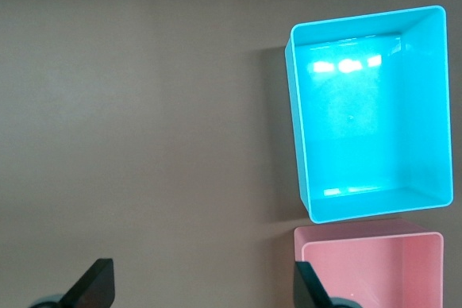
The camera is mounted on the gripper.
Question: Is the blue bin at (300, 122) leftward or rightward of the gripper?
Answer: Right.

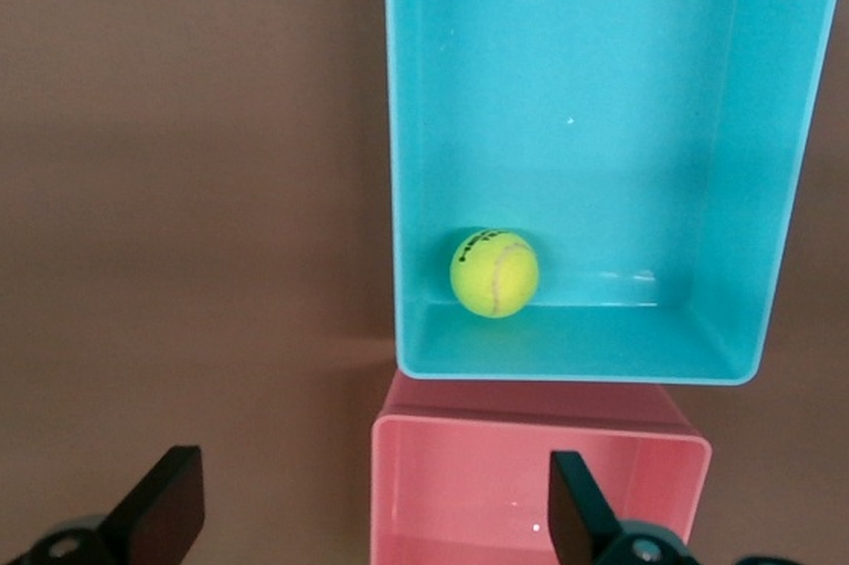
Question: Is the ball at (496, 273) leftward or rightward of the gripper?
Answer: Right.

